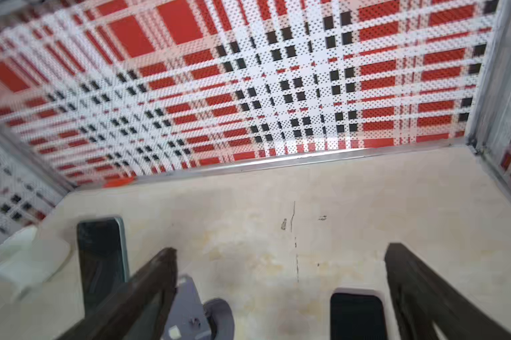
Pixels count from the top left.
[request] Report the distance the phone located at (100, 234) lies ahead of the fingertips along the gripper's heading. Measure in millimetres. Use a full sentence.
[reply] The approach depth from the fingertips to the phone located at (100, 234) is about 164 mm.
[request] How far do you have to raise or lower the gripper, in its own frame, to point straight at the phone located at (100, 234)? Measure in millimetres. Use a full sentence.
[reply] The TCP, moving up or down in the gripper's own frame to center on the phone located at (100, 234), needs to go 172 mm down.
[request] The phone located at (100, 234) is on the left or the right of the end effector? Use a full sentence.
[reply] With the gripper as reference, the phone located at (100, 234) sits to the left.
